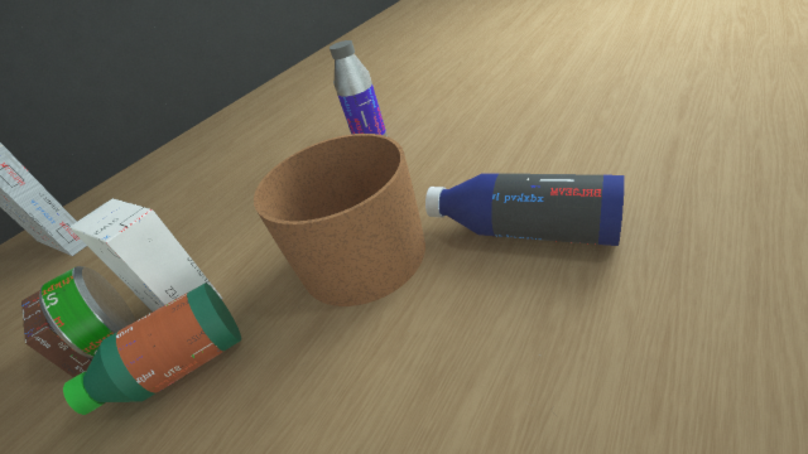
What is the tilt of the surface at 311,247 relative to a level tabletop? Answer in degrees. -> 89 degrees.
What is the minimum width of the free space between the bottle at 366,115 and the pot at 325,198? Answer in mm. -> 150 millimeters.
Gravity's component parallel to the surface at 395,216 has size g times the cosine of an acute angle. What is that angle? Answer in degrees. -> 1 degree.
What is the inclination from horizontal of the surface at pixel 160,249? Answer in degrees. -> 90 degrees.
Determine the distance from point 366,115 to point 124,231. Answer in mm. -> 323 millimeters.
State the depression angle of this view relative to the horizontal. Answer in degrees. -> 38 degrees.
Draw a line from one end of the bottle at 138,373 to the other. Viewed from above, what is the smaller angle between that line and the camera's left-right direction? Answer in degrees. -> 33 degrees.
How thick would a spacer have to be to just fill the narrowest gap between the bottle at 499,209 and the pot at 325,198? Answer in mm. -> 8 millimeters.
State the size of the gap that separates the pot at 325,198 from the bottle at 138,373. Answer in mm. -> 67 millimeters.
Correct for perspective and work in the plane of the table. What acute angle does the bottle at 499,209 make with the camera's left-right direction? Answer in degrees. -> 22 degrees.
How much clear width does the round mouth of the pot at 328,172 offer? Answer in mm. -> 128 millimeters.
